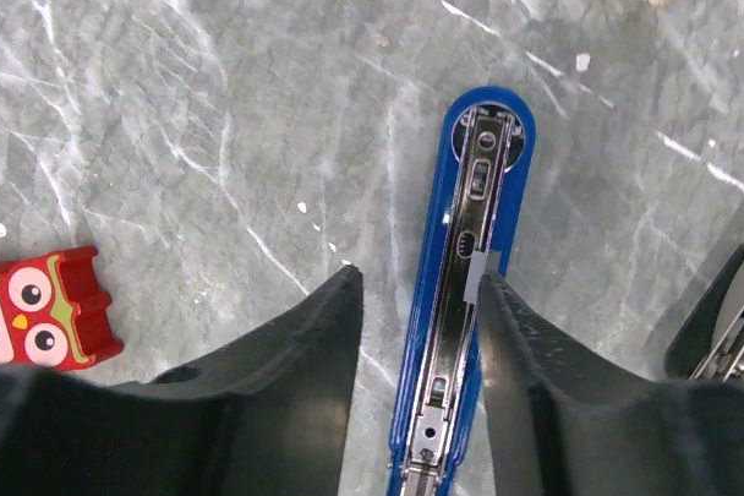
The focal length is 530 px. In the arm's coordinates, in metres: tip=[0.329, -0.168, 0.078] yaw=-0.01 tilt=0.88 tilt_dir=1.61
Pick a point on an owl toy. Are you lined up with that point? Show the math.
Owl toy: at (20, 314)
Where the gripper would land, going straight down: (435, 261)
Offset right in the image ≈ -0.165 m
Offset up in the image ≈ -0.024 m
Image right, in the arm's axes = (cos(yaw), sin(yaw)) = (cos(-0.01), sin(-0.01)) = (1.000, -0.010)
Image up, in the arm's axes = (-sin(yaw), cos(yaw)) = (0.010, 1.000)
Move = offset right × image right + offset up × image up = -0.165 × (1.000, -0.010) + (-0.024) × (0.010, 1.000) = (-0.165, -0.022) m
Target = tip + move = (0.329, -0.168) + (-0.165, -0.022) = (0.164, -0.190) m
Distance to move = √((-0.165)² + (-0.022)²) = 0.166 m
Lined up (within 0.02 m)? 0.166 ≥ 0.02, so no
